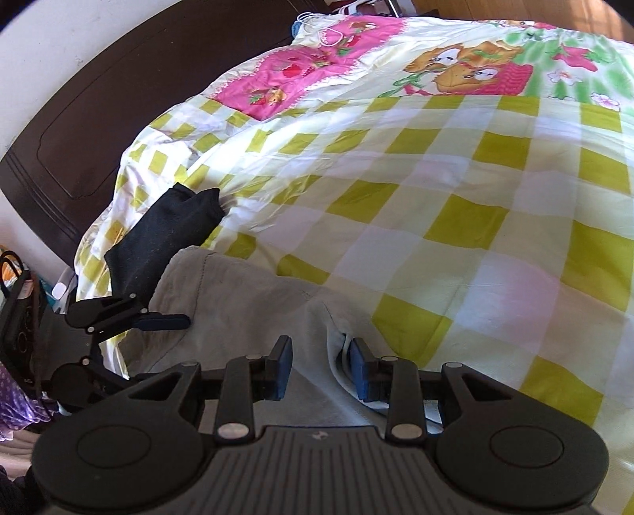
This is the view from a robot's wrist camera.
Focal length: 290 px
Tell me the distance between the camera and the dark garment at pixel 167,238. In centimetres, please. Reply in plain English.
Maybe 40.0 cm.

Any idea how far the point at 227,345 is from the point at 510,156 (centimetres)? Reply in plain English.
30.0 cm

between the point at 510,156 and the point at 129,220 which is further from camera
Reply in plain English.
The point at 129,220 is deeper.

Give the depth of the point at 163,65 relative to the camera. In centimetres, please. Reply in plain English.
It's roughly 75.2 cm from the lens.

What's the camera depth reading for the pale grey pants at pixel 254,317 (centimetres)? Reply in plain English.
21.0 cm, roughly.

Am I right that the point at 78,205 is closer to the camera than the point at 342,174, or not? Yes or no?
No.

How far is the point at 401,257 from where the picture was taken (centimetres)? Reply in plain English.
Roughly 21.4 cm.

